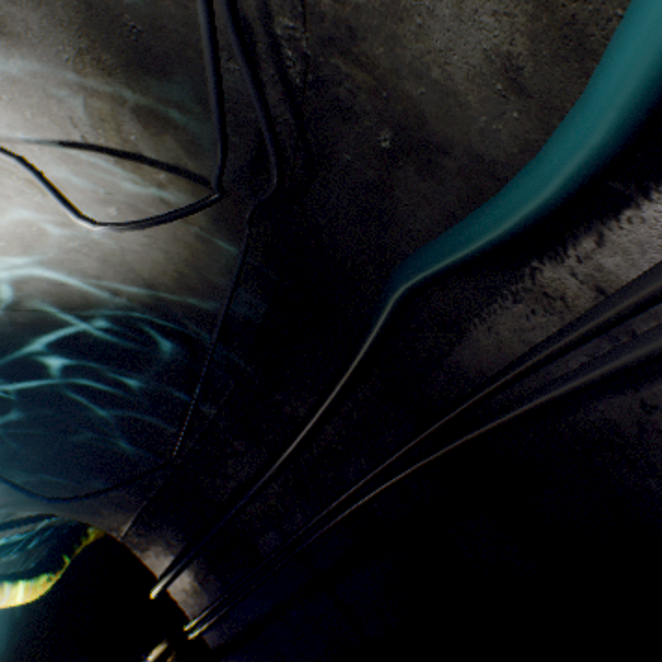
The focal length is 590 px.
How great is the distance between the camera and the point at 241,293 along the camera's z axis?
357cm

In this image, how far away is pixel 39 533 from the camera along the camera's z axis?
36.5 feet

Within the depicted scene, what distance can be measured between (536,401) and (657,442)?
365 mm

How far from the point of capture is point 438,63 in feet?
4.14

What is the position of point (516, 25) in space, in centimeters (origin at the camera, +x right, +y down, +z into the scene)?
(34, -56, 98)

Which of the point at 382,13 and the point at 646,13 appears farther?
the point at 382,13

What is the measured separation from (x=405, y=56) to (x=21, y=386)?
4.73 metres

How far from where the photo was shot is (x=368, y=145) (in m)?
1.82

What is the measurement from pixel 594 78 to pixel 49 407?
546 centimetres

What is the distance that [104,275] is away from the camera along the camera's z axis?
12.9 feet

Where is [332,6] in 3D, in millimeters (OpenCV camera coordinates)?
(3, -813, 1397)

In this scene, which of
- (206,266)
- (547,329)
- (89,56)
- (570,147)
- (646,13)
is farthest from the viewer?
(206,266)

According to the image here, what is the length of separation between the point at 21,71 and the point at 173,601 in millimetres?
16491

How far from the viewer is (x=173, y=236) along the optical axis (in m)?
3.37

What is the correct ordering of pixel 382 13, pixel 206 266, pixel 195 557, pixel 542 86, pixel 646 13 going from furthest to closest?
pixel 195 557 > pixel 206 266 > pixel 382 13 > pixel 542 86 > pixel 646 13

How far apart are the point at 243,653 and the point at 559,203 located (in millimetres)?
6114

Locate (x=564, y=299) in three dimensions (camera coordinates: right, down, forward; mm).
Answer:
(653, -89, 1580)

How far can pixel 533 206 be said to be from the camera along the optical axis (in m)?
1.10

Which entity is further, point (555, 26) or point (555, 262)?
point (555, 262)

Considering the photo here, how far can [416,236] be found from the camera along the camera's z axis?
1.98 meters

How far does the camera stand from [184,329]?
4.31 m

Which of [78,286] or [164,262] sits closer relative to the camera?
[164,262]

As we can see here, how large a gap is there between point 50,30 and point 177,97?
46 centimetres
